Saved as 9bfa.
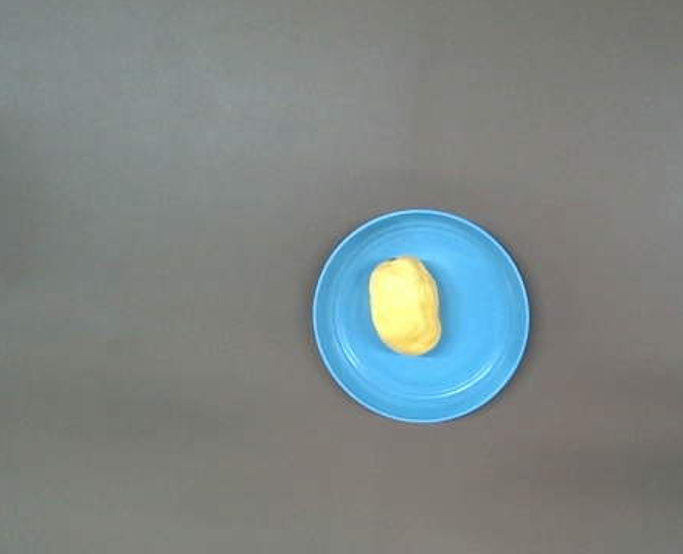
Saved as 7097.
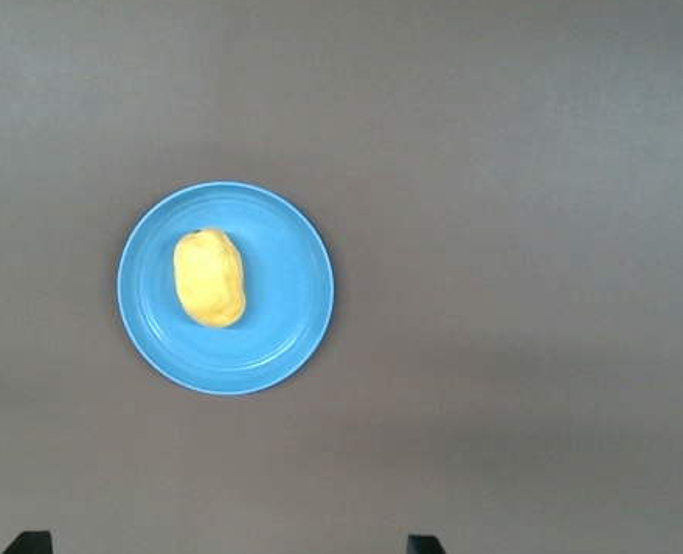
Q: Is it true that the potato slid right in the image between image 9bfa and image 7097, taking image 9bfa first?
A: No.
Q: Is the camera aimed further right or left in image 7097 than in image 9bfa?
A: Right.
